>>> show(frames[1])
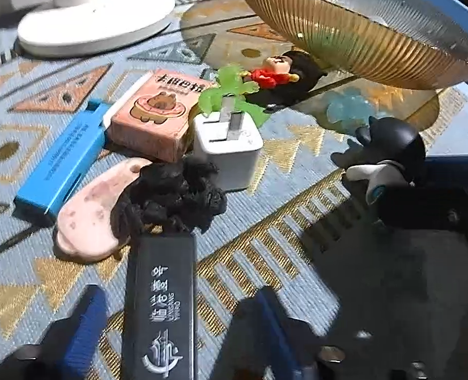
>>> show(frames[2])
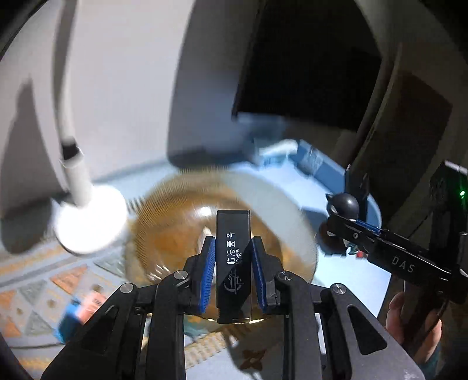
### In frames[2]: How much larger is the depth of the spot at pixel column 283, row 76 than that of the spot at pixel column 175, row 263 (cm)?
5.6 centimetres

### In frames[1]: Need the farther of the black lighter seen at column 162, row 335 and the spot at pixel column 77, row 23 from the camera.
the spot at pixel column 77, row 23

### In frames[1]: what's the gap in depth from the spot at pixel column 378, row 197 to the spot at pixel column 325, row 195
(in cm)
3.3 centimetres

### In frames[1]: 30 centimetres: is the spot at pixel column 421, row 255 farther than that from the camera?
no

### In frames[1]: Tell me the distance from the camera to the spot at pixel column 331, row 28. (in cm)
17.8 centimetres

